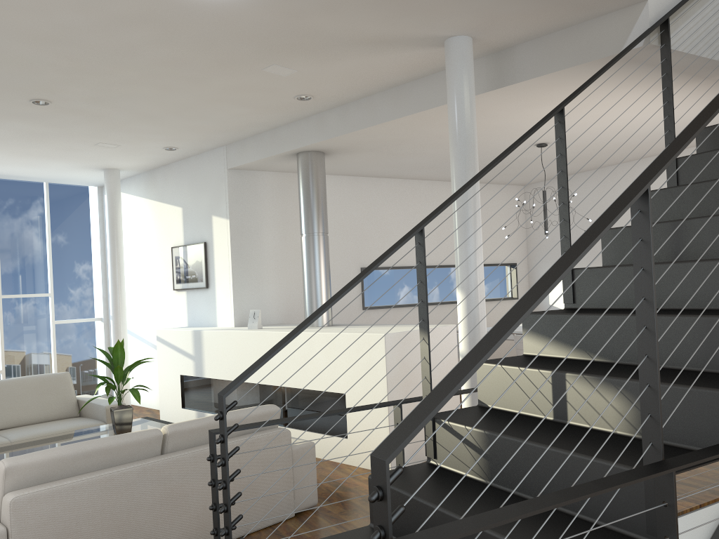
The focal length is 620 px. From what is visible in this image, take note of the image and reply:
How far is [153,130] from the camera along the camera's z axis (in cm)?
474

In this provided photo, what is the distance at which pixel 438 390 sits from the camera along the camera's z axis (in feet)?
3.74

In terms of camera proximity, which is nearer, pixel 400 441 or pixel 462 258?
pixel 400 441

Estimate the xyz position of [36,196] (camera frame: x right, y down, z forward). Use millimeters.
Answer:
(-3396, -942, 6537)

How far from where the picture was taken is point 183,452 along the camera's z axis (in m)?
2.70

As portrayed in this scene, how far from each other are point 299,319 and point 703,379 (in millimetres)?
4200

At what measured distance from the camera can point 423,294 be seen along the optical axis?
7.12 feet

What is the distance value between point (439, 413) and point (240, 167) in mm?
3633

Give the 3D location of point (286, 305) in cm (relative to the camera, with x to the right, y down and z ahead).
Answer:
(-65, 18, 557)

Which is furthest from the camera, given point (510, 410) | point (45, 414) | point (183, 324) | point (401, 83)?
point (183, 324)

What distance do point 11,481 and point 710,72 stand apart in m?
3.84

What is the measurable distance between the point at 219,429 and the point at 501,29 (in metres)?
2.45

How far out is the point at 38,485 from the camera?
2314 millimetres

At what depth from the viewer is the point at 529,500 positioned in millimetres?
1179

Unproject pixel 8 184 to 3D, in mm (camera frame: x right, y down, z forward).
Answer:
(-3578, -1037, 6351)

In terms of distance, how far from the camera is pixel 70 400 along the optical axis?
4.91 m

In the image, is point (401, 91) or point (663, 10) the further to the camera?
point (401, 91)

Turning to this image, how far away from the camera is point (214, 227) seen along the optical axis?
5.48 metres

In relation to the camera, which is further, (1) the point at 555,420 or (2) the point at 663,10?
(2) the point at 663,10

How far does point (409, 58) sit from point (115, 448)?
2.52 metres

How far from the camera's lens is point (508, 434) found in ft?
6.14

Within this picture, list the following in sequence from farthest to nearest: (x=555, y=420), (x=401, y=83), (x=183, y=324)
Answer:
1. (x=183, y=324)
2. (x=401, y=83)
3. (x=555, y=420)

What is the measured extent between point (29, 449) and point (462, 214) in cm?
280
